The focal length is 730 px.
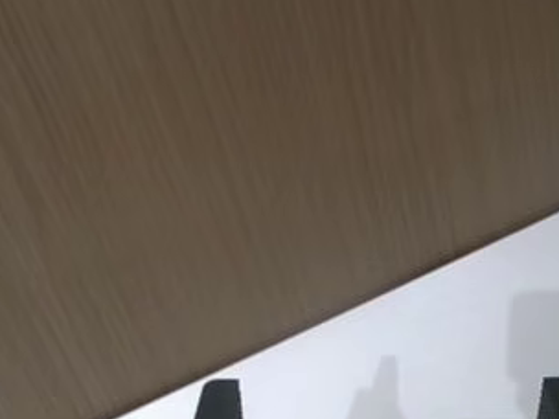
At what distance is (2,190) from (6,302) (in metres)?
0.06

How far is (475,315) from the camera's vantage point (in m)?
0.39

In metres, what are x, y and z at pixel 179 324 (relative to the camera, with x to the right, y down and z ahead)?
(-0.053, 0.062, 0.392)

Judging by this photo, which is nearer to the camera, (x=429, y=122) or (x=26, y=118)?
(x=26, y=118)

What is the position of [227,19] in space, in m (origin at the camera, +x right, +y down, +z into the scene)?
(-0.023, -0.088, 0.348)

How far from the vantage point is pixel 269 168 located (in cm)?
38.1

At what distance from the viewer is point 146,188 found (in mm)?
361

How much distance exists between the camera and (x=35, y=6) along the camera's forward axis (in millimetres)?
318

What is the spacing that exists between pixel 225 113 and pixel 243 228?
0.06 meters

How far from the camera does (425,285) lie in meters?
0.42

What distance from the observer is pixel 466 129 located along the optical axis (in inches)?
16.42

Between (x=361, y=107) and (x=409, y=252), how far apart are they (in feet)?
0.32

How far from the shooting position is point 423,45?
0.39m

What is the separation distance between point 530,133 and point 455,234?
0.255 feet

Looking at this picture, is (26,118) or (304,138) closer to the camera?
(26,118)

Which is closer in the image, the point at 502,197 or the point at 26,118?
the point at 26,118

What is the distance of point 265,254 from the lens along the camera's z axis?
1.302 feet

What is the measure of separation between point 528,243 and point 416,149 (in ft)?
0.31

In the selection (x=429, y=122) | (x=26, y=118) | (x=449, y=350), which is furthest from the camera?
(x=429, y=122)

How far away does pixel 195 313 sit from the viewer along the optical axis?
39.4 centimetres

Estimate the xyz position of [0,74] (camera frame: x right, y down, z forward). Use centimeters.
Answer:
(-11.6, -5.6, 32.2)

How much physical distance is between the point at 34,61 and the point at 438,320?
0.779 feet

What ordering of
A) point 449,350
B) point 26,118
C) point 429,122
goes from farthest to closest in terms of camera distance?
1. point 429,122
2. point 449,350
3. point 26,118
